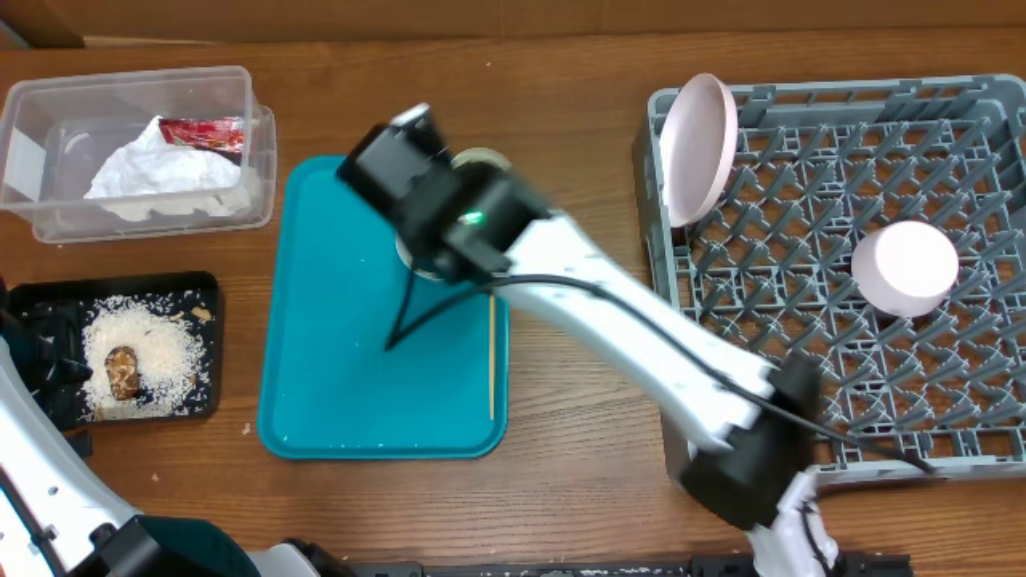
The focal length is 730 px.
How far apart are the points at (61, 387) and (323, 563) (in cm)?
28.0
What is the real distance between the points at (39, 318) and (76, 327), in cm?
2.8
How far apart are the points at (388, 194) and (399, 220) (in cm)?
2.1
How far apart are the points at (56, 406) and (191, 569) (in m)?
0.271
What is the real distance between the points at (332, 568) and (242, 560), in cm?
24.7
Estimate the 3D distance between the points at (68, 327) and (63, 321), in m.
0.007
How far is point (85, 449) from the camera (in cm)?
60.6
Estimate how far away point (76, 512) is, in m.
0.391
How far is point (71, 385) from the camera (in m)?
0.599
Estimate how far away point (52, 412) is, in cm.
58.8
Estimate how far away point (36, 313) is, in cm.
64.0
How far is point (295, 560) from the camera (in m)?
0.663
